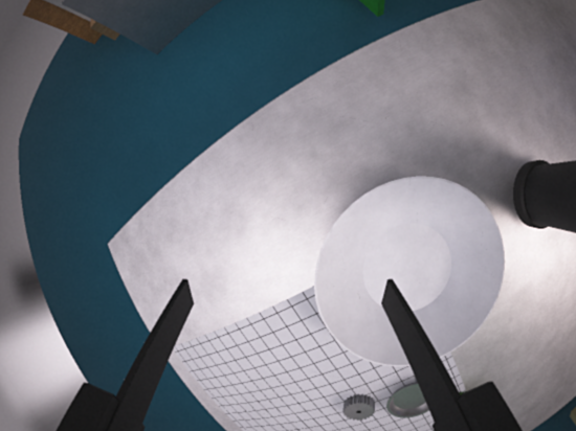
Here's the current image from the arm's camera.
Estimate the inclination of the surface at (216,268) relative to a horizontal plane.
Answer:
0°
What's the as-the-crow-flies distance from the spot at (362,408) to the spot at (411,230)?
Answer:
11.0 inches
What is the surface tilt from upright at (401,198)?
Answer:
46°
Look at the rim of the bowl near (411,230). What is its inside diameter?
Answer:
8.2 inches
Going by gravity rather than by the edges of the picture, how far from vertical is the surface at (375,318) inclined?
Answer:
46°
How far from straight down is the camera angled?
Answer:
17°
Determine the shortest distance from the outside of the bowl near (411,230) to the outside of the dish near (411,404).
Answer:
3.4 inches
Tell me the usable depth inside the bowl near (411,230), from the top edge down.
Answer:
1.9 inches
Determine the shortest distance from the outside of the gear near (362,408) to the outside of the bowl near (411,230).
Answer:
4.6 inches
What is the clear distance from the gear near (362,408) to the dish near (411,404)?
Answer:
0.7 inches
